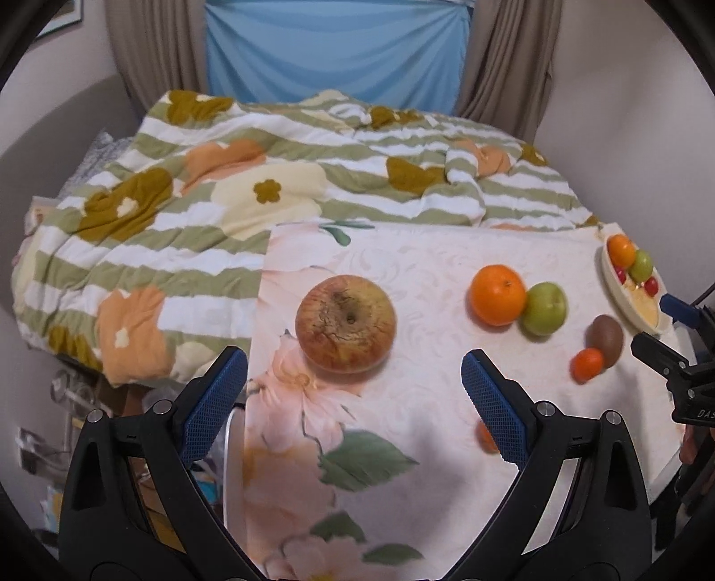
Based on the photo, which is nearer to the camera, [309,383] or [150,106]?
[309,383]

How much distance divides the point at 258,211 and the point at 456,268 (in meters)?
0.461

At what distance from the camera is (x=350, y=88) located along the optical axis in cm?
118.4

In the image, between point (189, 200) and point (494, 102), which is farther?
point (494, 102)

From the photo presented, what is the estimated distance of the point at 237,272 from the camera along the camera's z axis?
0.472 m

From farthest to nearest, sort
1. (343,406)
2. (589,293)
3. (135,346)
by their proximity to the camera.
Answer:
(135,346) → (589,293) → (343,406)

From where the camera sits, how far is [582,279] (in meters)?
0.287

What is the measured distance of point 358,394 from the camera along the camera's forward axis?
0.198 m

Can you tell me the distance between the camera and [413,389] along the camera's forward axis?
20.3 cm

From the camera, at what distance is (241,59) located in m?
0.971

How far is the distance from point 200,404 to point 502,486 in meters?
0.225

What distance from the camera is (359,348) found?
0.559 ft

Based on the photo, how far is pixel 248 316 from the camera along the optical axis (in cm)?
42.8

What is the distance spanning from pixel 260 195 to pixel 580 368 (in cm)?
65.1

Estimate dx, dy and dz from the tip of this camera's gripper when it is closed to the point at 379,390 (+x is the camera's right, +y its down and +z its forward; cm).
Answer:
(1.8, 5.6, 7.1)

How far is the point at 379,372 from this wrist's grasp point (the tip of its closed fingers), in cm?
9.4

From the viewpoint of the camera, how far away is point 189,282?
465mm

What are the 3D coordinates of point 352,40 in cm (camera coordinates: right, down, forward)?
(-1.5, -112.7, 97.5)

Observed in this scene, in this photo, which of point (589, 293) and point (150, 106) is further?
point (150, 106)

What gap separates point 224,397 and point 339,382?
13.0 cm

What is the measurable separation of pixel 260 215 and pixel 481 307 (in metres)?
0.506

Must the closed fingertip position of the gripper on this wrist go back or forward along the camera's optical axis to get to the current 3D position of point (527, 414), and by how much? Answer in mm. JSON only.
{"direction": "back", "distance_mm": 68}

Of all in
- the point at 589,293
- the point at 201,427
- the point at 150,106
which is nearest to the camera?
the point at 201,427

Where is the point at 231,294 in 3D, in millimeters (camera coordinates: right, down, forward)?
(-215, 36, 443)

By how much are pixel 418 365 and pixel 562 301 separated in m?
0.155

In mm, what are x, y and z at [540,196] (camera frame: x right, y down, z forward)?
(609, -255, 734)

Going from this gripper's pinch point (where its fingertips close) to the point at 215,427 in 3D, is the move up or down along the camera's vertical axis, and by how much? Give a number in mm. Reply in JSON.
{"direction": "down", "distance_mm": 18}
